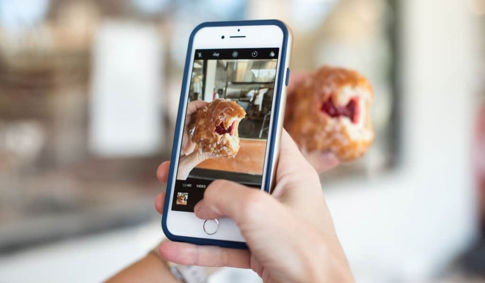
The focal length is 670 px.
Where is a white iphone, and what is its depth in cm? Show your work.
Position in the image: (226, 123)
Opposite edges: (195, 243), (253, 22)
Size in pixels = sqrt((253 - 195)^2 + (243 - 22)^2) = 228 px
Physical size: about 14.6 cm
Depth = focal length * physical size / size in pixels = 670 * 14.6 / 228 = 42.9 cm
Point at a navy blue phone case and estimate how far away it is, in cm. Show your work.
Position in the image: (179, 124)
Opposite edges: (186, 241), (250, 21)
Size in pixels = sqrt((250 - 186)^2 + (241 - 21)^2) = 229 px
Physical size: about 14.6 cm
Depth = focal length * physical size / size in pixels = 670 * 14.6 / 229 = 42.7 cm
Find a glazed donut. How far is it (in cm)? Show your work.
Position in the image: (332, 114)
Opposite edges: (328, 66), (340, 159)
Size in pixels = sqrt((340 - 328)^2 + (159 - 66)^2) = 94 px
Physical size: about 7.2 cm
Depth = focal length * physical size / size in pixels = 670 * 7.2 / 94 = 51.3 cm
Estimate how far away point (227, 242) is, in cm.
40.2
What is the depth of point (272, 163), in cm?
40.6
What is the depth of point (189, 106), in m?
0.44
